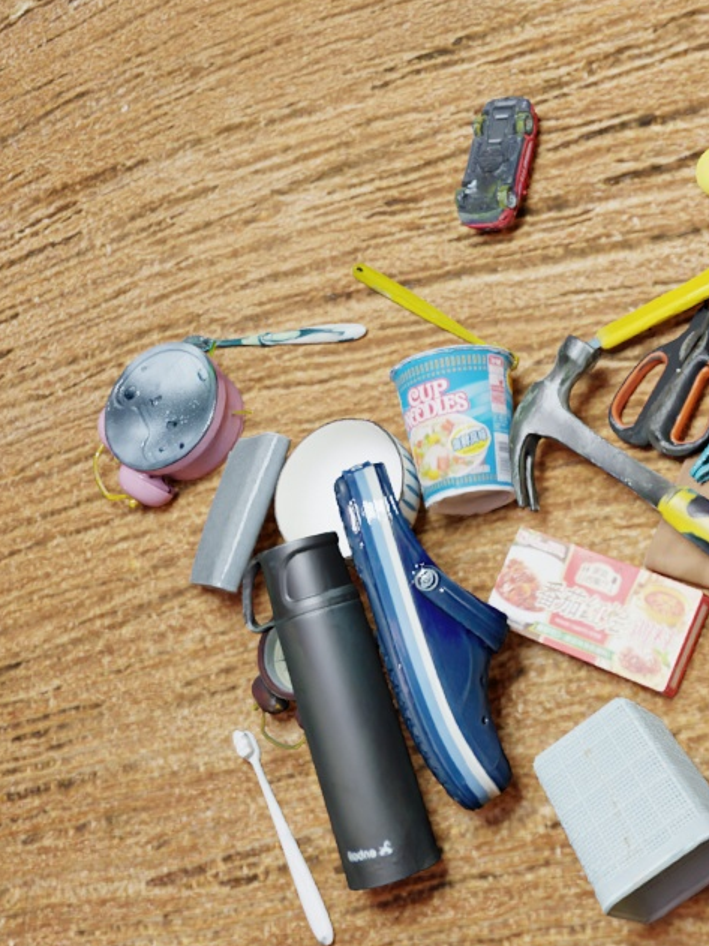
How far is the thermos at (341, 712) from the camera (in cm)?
97.8
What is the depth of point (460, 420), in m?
0.993
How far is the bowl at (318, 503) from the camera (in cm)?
107.4
